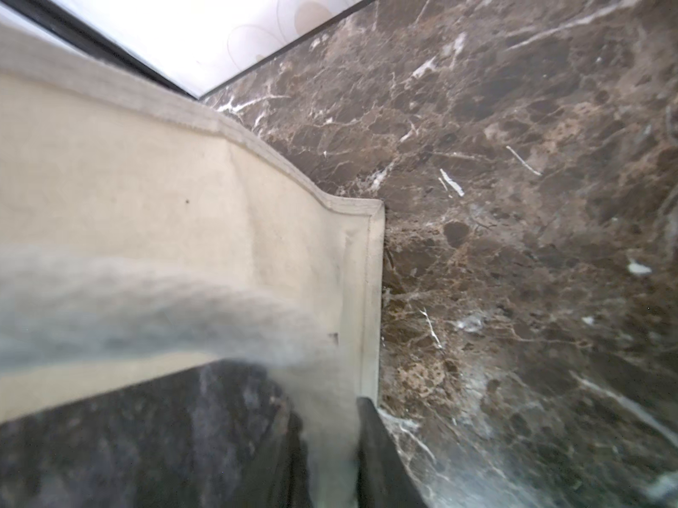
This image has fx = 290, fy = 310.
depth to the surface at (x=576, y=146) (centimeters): 16.8
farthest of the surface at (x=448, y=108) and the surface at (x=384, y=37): surface at (x=384, y=37)
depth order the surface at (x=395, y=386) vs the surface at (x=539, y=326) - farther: surface at (x=395, y=386)
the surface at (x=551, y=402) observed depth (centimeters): 15.3
